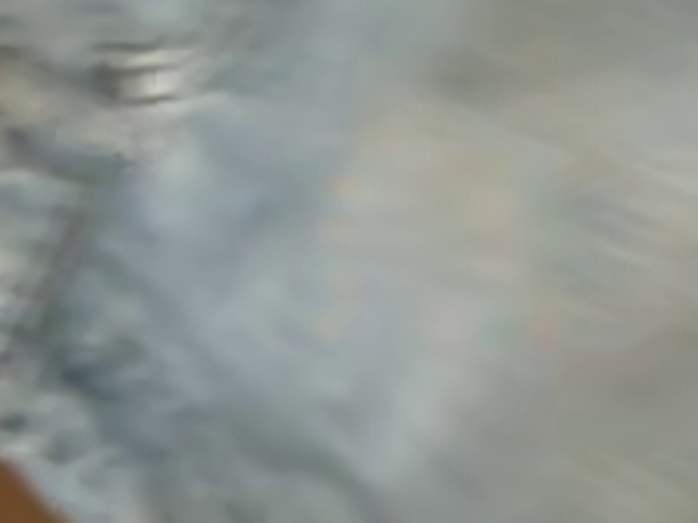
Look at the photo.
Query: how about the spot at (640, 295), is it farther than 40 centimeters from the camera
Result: Nope.
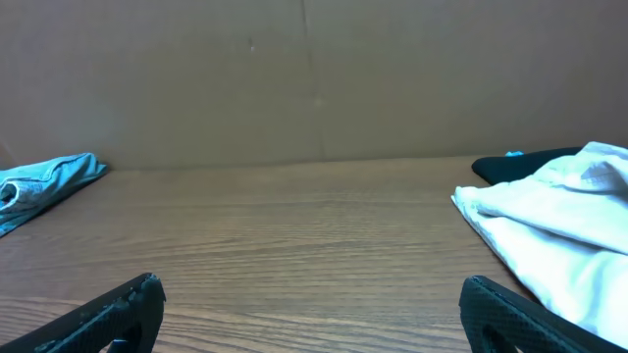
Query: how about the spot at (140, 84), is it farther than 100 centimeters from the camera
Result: Nope.
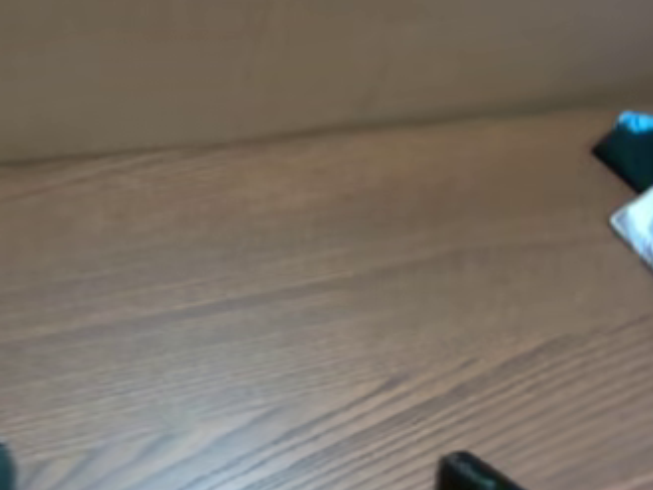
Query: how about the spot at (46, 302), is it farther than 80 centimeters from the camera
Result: Nope.
